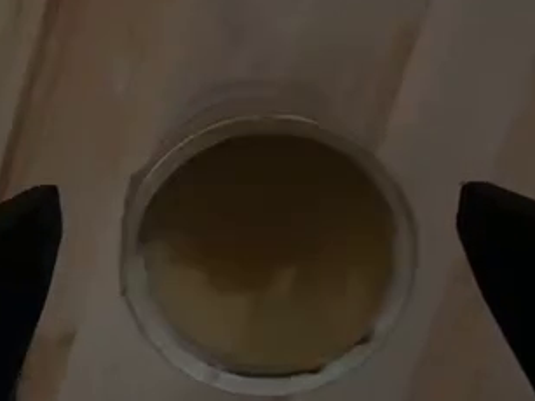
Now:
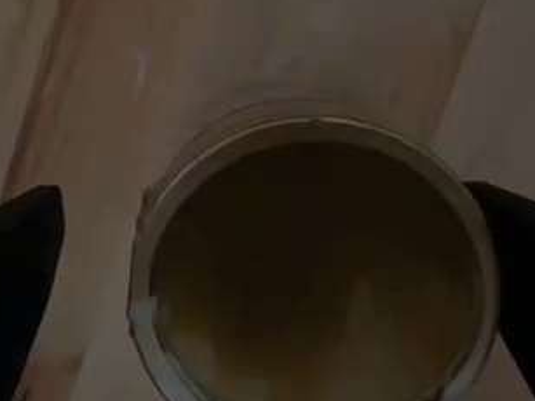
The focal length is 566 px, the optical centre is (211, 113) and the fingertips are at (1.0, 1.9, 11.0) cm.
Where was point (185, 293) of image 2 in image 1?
[168, 257]
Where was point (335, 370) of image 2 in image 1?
[284, 322]
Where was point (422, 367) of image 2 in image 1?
[355, 312]
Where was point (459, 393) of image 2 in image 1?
[384, 334]
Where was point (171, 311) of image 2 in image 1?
[156, 271]
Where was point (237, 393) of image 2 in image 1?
[211, 335]
